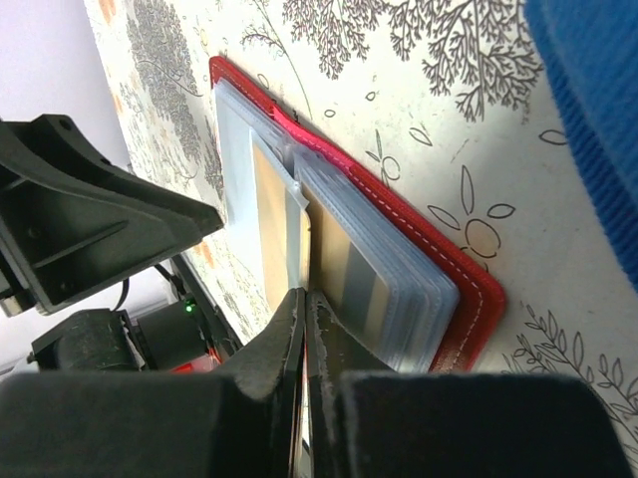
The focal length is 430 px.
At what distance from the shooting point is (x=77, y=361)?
36.2 centimetres

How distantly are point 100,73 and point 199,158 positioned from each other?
360 mm

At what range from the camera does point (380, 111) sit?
0.111 metres

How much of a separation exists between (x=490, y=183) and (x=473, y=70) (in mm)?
23

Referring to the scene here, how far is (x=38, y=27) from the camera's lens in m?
0.478

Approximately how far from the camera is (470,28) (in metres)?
0.082

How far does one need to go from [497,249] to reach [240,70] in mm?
129

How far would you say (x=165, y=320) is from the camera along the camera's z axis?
415 millimetres

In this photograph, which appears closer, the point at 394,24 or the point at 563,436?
the point at 563,436

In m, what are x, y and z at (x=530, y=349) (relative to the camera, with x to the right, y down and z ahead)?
(0.047, 0.024, 0.096)

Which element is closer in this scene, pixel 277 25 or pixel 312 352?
pixel 312 352

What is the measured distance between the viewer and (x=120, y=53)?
0.379 meters

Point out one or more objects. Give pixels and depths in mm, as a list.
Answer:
- tan-yellow card (271,219): 165 mm

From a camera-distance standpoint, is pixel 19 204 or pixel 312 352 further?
pixel 19 204

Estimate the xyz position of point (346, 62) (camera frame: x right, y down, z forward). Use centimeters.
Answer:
(0.7, -4.7, 11.6)

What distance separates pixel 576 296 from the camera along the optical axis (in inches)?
3.22

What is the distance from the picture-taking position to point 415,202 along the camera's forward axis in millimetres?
113

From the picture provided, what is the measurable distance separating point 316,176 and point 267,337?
2.15 inches
